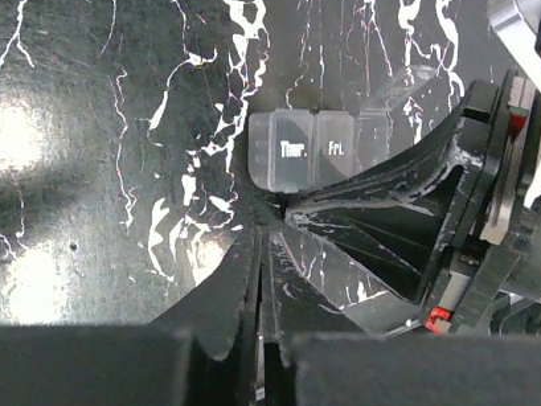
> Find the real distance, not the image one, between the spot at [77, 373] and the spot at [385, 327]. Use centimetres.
34.1 centimetres
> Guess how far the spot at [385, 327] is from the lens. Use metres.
0.353 metres
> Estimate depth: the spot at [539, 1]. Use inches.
5.6 inches
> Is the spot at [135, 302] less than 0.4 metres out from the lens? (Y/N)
Y
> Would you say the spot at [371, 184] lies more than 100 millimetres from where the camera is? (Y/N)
Y
